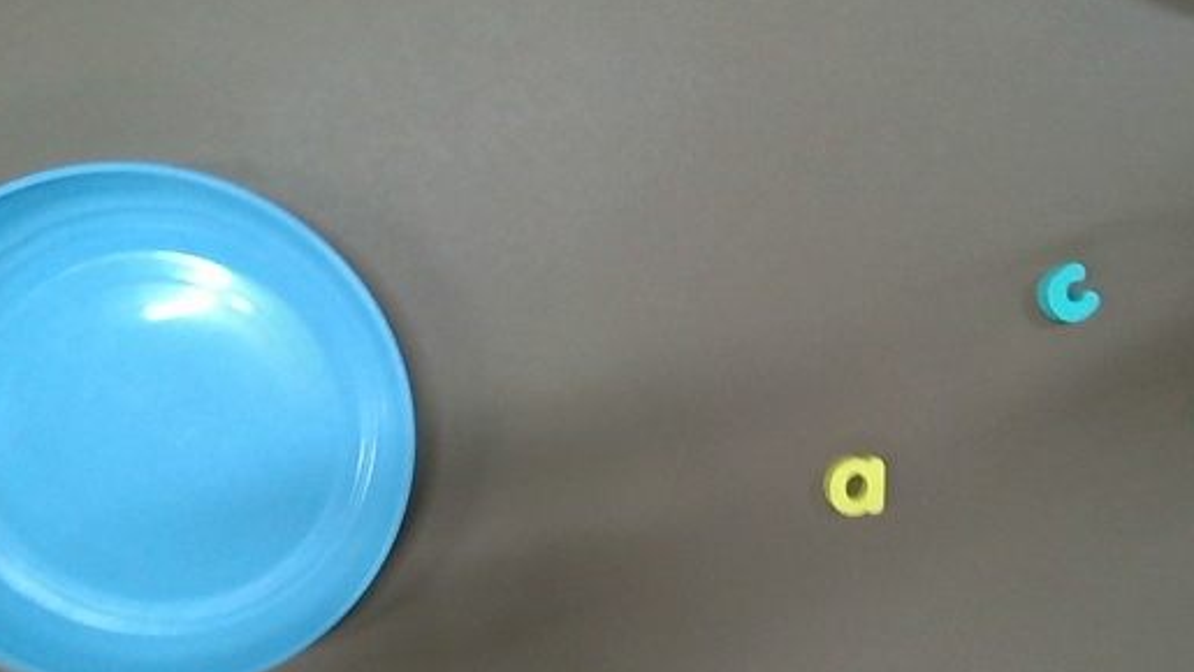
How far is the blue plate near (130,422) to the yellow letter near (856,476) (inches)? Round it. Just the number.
12
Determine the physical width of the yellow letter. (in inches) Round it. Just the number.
1
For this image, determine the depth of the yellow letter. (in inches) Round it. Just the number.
15
